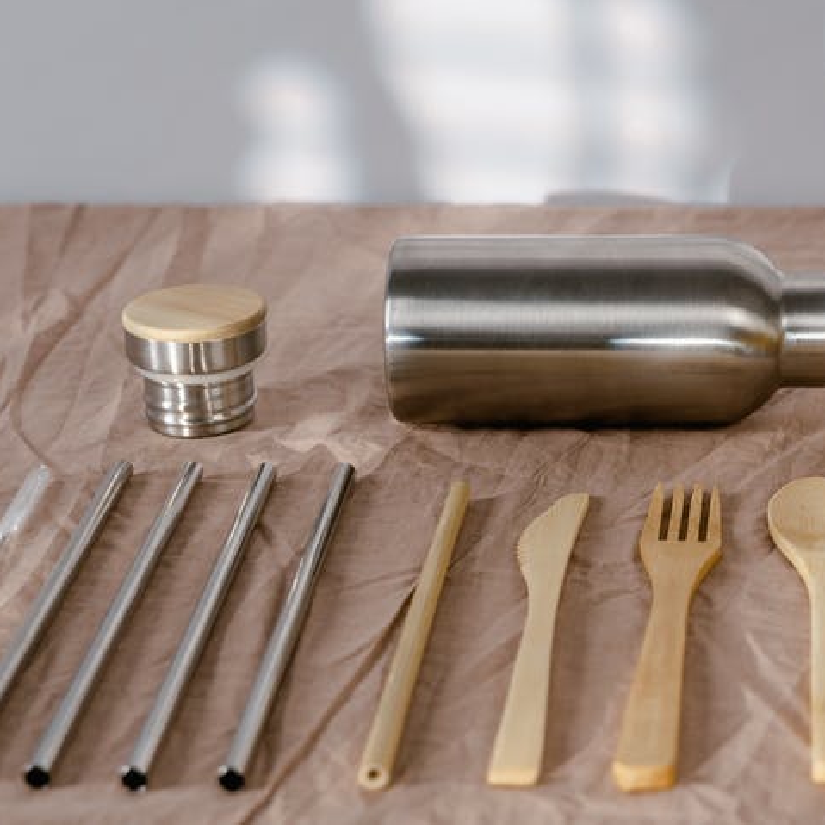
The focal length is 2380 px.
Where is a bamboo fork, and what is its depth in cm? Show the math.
Pixel: (665, 636)
Opposite edges: (638, 791), (693, 488)
Apparent span = √((693 - 638)² + (791 - 488)²) = 308 px
Real span ≈ 10.0 cm
Depth = focal length · real span / apparent span = 2380 · 10.0 / 308 = 77.3 cm
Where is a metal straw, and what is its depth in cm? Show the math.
Pixel: (283, 636)
Opposite edges: (224, 787), (348, 465)
Apparent span = √((348 - 224)² + (787 - 465)²) = 345 px
Real span ≈ 11.2 cm
Depth = focal length · real span / apparent span = 2380 · 11.2 / 345 = 77.3 cm
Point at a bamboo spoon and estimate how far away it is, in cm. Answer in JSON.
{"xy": [822, 565], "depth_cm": 81.9}
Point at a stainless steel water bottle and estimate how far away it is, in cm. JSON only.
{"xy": [615, 331], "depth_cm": 90.4}
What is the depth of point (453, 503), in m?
0.859
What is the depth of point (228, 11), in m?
1.159
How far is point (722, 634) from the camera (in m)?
0.792
